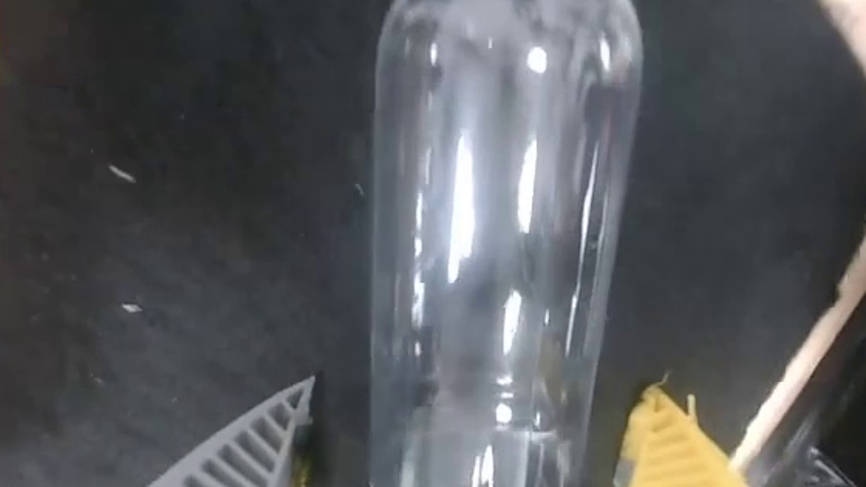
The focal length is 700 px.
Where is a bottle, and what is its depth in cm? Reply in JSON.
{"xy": [509, 56], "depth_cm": 12.3}
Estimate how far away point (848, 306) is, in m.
0.158
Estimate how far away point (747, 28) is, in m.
0.137
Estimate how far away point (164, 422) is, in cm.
16.6
